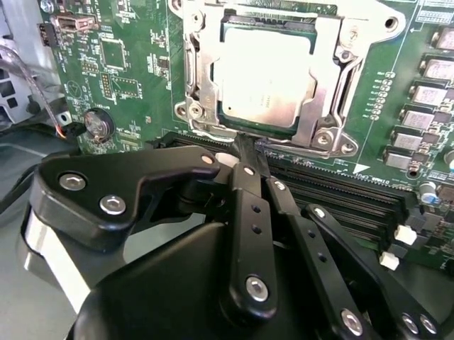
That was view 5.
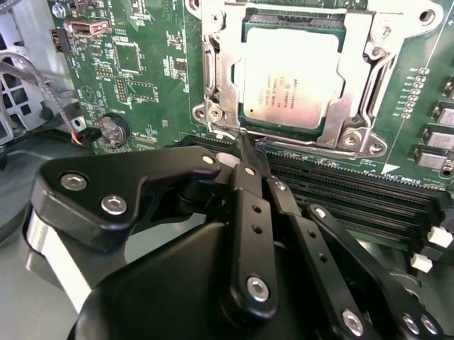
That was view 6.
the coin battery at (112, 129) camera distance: 19.0 centimetres.
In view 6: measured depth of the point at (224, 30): 12.4 centimetres.
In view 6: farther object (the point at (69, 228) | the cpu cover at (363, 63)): The cpu cover at (363, 63).
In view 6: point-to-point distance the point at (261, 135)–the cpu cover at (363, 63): 5.8 centimetres.
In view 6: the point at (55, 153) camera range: 24.2 centimetres.
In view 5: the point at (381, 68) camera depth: 11.6 centimetres.
